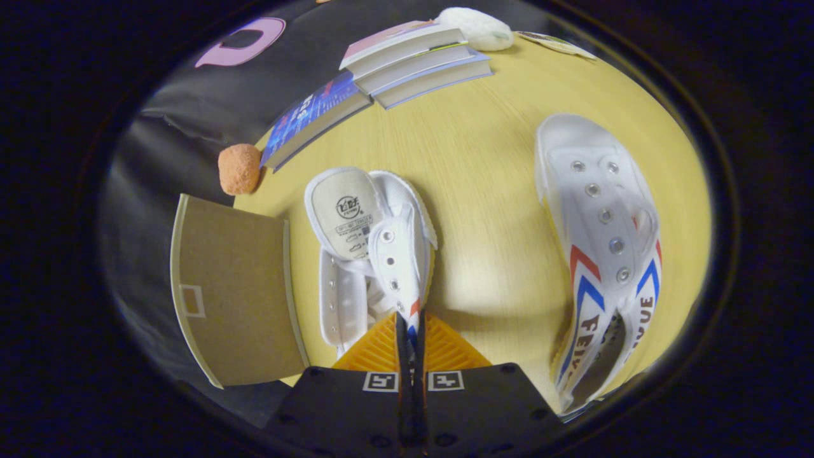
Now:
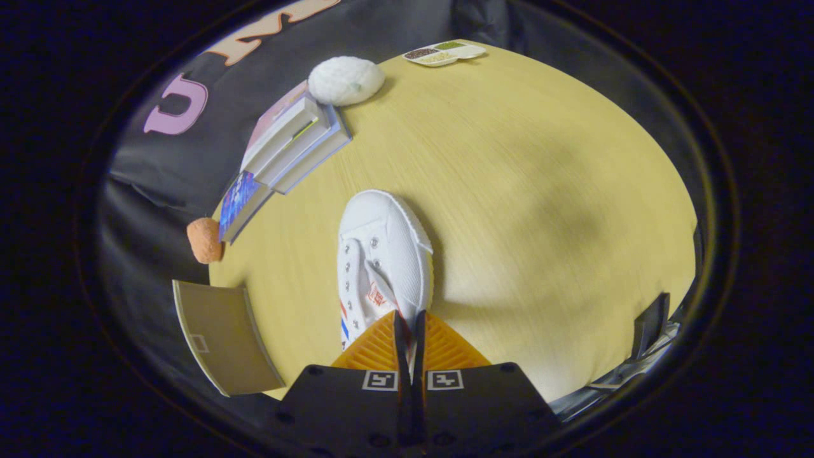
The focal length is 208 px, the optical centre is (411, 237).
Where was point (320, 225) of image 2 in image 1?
[459, 143]
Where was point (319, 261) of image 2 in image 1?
[452, 187]
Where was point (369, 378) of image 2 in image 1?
on the gripper
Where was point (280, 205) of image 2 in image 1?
[376, 120]
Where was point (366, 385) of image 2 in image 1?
on the gripper
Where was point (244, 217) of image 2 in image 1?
[309, 134]
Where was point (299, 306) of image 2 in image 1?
hidden
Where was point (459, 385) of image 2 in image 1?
on the gripper
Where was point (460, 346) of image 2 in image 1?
on the gripper
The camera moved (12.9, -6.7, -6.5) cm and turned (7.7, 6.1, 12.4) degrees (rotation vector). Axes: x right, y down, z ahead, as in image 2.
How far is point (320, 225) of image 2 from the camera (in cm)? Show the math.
Match in image 1: (459, 143)
Lens distortion: too large to triangulate
Depth ≈ 26.3 cm
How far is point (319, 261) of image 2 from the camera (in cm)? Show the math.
Match in image 1: (452, 187)
Lens distortion: too large to triangulate
Depth ≈ 25.3 cm
